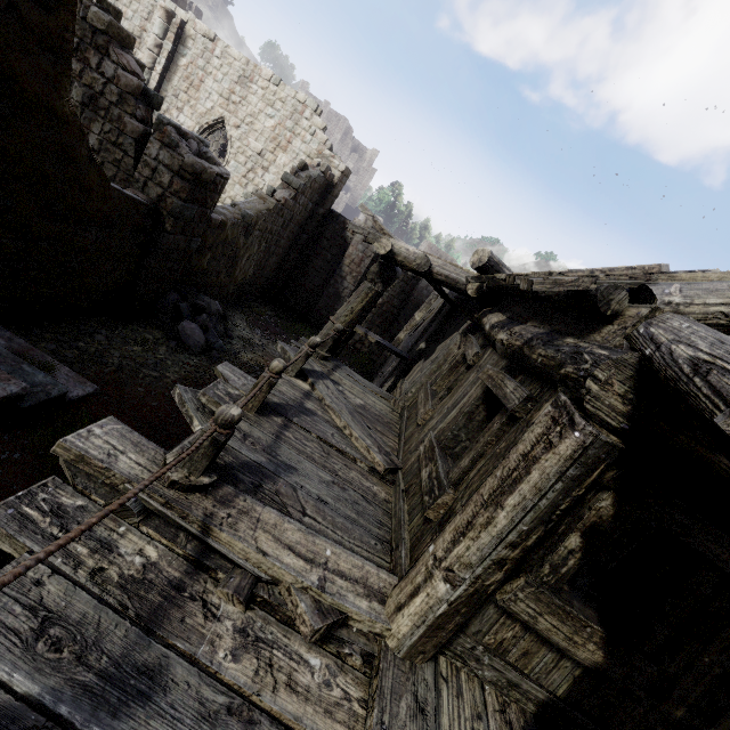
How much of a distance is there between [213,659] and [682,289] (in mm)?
4024

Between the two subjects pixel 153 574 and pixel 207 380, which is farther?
pixel 207 380

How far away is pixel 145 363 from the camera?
8.37 m

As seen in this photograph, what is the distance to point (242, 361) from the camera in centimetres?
1135

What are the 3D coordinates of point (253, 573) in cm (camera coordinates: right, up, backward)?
(-84, -157, -276)

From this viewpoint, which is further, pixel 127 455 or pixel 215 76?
pixel 215 76

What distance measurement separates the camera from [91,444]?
2879 mm

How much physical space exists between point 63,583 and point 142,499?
680 millimetres

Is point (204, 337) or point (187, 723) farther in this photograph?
point (204, 337)

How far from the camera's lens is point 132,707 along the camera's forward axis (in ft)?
6.13

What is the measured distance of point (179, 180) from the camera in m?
8.60

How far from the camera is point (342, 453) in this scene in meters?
4.78

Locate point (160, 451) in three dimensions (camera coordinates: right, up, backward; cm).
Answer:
(-180, -76, -321)

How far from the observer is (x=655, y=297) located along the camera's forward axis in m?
2.64

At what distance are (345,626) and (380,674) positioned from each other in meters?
0.39

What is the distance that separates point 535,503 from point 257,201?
1439 cm

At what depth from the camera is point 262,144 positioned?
1752cm

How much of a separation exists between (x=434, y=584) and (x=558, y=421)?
1.48 m

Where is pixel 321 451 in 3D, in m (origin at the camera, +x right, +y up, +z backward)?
(-0.55, -1.08, -4.58)

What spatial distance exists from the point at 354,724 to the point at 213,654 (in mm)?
1022

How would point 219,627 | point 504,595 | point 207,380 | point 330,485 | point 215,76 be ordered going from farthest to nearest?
point 215,76 → point 207,380 → point 330,485 → point 504,595 → point 219,627

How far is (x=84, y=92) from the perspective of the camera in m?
8.76

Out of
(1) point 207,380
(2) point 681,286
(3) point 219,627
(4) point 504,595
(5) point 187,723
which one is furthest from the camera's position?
(1) point 207,380
